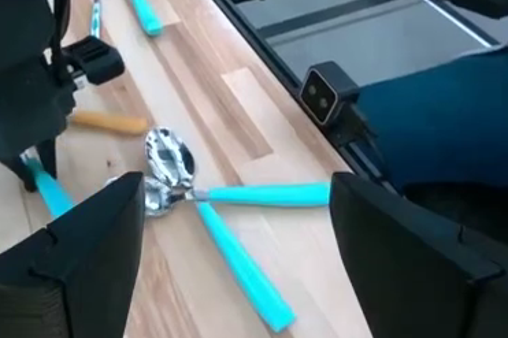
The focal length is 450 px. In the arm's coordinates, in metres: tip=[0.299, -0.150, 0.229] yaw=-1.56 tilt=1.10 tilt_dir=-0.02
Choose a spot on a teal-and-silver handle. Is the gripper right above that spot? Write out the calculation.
Teal-and-silver handle: pixel (270, 304)
Spot straight below the gripper: below the image
Gap right in the image ≈ 0.053 m
Gap up in the image ≈ 0.053 m
Image right, in the arm's axes = (cos(yaw), sin(yaw)) = (cos(-1.56), sin(-1.56)) = (0.011, -1.000)
Image up, in the arm's axes = (-sin(yaw), cos(yaw)) = (1.000, 0.011)
Move = gap right · image right + gap up · image up = 0.053 · (0.011, -1.000) + 0.053 · (1.000, 0.011) = (0.054, -0.052) m
Goal = tip + move = (0.299, -0.150) + (0.054, -0.052) = (0.353, -0.202) m
Distance to move = √(0.054² + (-0.052)²) = 0.075 m
Lined up (within 0.02 m)? 0.075 ≥ 0.02, so no
